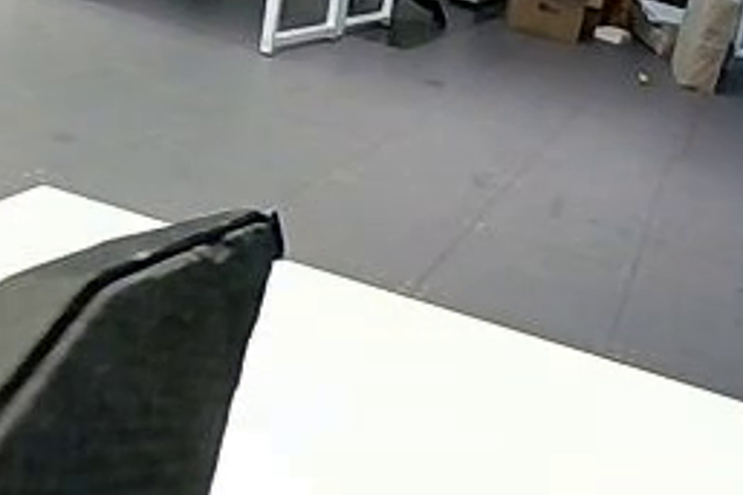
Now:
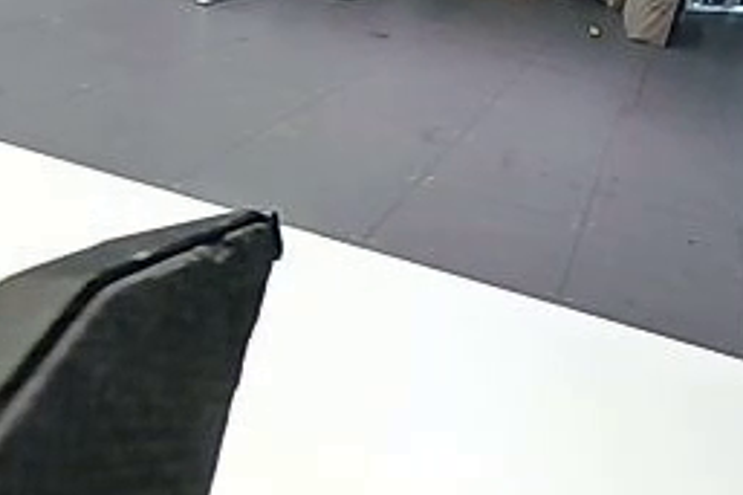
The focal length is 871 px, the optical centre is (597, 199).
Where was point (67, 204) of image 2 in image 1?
hidden
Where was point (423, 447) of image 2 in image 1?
out of view
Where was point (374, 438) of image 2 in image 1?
out of view
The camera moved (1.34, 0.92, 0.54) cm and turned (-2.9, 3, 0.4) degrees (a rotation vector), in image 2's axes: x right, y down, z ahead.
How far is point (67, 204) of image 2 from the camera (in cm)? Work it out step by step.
Same point in image 1: hidden, so can't triangulate
Depth ≈ 46.4 cm
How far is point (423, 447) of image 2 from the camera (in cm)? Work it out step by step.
Same point in image 1: out of view, so can't triangulate
Depth ≈ 36.7 cm
